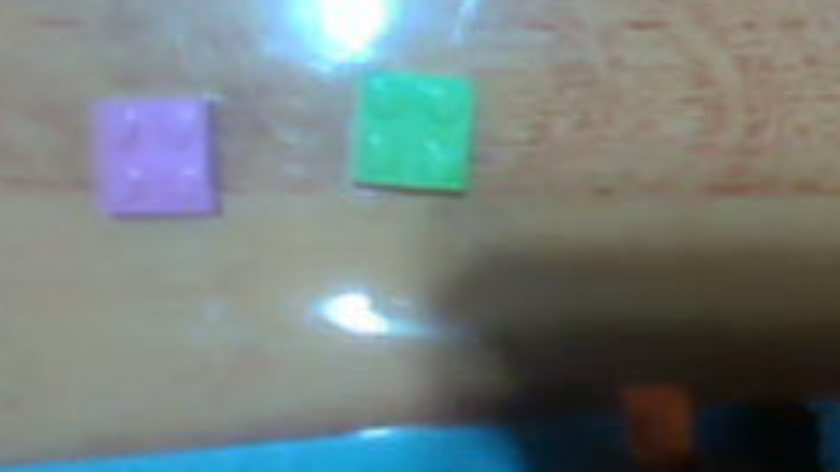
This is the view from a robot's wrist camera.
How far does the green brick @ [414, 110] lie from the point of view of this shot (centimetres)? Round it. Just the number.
22
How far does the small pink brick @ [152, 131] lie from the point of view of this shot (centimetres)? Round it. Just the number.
22
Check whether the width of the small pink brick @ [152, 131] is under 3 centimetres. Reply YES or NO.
YES
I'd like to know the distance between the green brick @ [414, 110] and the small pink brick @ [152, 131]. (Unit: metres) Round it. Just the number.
0.04
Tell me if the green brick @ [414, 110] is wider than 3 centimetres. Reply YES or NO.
NO
